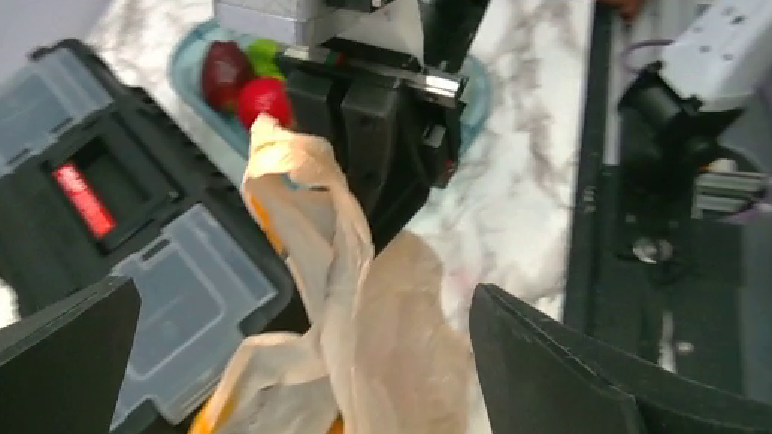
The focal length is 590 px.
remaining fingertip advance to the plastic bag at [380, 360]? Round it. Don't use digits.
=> Eight centimetres.
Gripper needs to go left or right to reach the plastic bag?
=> Right.
